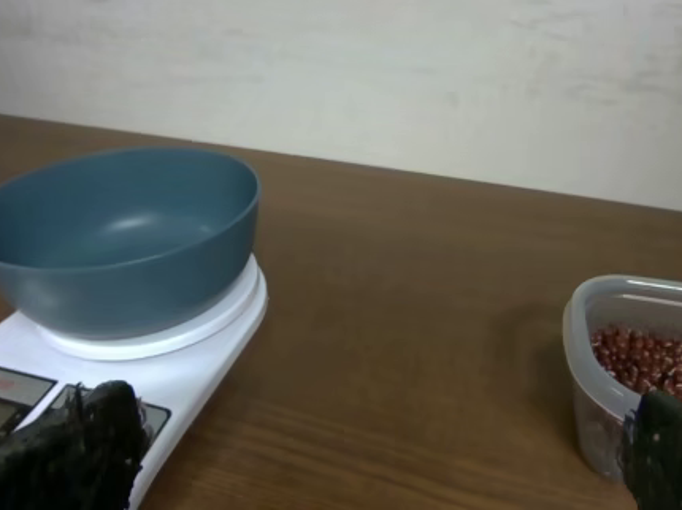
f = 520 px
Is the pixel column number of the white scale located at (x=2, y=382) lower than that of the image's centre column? Yes
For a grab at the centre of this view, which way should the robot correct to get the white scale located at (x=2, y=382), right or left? Left
